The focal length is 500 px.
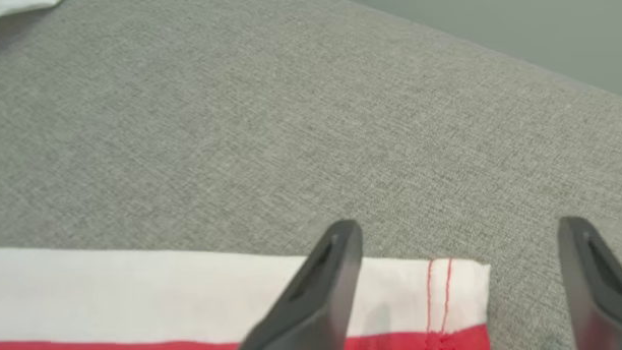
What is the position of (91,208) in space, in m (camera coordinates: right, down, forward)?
(-0.076, 0.012, 0.204)

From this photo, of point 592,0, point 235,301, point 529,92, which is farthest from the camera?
point 592,0

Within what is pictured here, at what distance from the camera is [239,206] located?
190 millimetres

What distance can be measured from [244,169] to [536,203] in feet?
0.362

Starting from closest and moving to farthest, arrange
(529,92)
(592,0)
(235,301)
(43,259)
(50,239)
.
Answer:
(235,301) → (43,259) → (50,239) → (529,92) → (592,0)

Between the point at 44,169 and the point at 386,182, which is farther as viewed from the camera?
the point at 44,169

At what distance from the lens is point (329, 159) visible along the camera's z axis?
0.652 ft

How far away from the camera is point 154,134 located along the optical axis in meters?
0.226

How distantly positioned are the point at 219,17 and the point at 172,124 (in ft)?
0.292

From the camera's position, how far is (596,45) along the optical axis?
0.449 m

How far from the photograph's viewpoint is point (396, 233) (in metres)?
0.168

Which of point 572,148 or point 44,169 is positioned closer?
point 572,148

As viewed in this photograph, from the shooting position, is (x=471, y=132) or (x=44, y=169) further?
(x=44, y=169)

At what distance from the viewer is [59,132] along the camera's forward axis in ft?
0.780

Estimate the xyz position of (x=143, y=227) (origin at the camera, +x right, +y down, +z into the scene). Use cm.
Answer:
(-5.6, 1.9, 19.2)

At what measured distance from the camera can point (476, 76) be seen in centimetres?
23.0

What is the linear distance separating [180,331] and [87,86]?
0.154 m

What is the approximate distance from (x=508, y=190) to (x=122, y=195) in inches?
5.58

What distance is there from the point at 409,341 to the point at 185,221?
0.097 metres

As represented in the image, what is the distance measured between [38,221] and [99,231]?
0.026 meters

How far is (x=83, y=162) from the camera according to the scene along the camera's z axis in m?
0.222

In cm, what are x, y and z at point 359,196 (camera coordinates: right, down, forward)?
(1.8, 0.8, 18.3)

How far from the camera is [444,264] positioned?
5.34 inches
